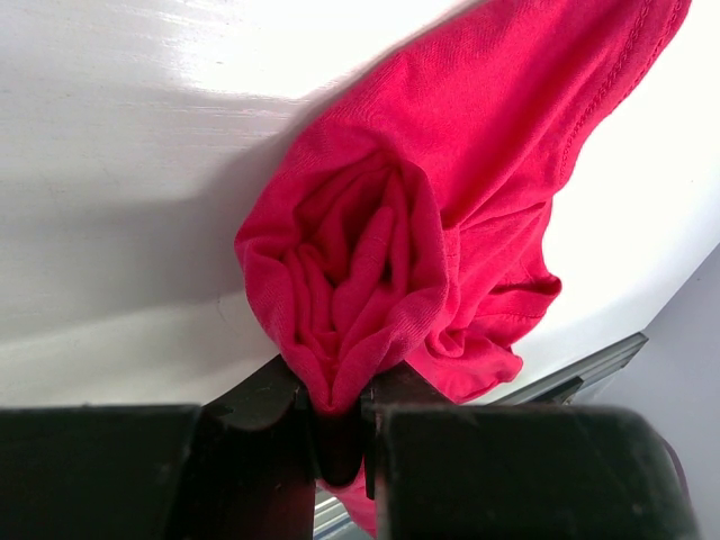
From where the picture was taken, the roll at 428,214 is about 0.131 m away.
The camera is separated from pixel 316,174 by 0.127 m.
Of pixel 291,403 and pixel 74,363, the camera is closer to pixel 291,403.
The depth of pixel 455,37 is 0.126 m.
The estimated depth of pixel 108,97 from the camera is 0.094 m.
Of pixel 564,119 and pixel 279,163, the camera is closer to pixel 279,163.
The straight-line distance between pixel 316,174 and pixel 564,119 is 0.099 m.
